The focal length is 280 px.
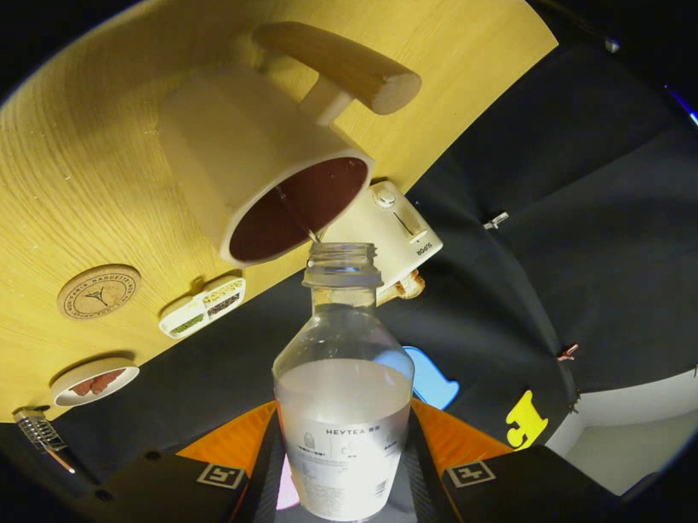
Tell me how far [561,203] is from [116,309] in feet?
3.99

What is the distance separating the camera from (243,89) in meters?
0.09

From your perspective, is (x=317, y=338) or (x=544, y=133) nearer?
(x=317, y=338)

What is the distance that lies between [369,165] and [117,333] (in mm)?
366

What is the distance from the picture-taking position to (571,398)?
3.082ft

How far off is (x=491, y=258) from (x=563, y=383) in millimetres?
852

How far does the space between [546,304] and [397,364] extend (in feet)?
4.17

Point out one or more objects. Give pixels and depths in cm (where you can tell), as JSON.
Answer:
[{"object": "small white divided dish", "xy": [203, 306], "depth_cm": 37.5}, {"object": "pale yellow wood-grain table", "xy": [52, 189]}, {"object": "black cloth booth wall", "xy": [606, 248]}, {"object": "stamped emblem", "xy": [99, 292]}, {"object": "whitish label band", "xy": [343, 393]}, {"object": "thick wooden handle", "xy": [353, 68]}]

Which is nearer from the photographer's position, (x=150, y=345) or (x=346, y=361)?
(x=346, y=361)

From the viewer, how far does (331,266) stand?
103 mm

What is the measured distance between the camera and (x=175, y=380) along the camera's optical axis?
530 millimetres

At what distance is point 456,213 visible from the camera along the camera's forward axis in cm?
105.0

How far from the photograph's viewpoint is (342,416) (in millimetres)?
84

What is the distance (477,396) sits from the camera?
0.78 m

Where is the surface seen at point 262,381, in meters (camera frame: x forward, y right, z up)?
(0.603, -0.214, -0.334)

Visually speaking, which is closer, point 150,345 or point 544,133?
point 150,345

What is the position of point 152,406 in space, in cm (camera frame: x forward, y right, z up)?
(47.6, -49.9, -40.3)

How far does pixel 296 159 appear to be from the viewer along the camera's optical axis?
0.235 ft
